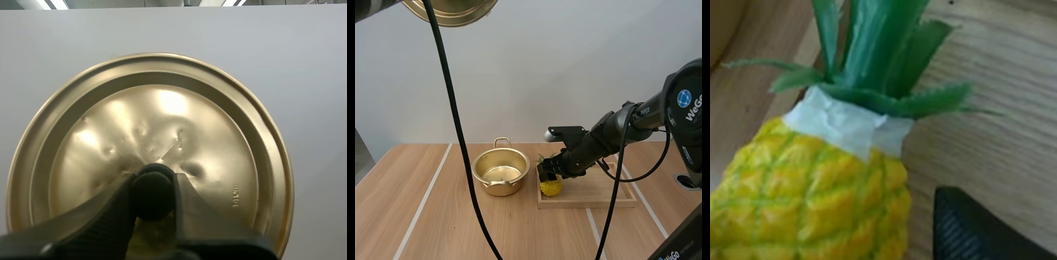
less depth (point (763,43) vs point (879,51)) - Point (879,51)
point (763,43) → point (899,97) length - 89 mm
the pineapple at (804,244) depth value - 112 mm
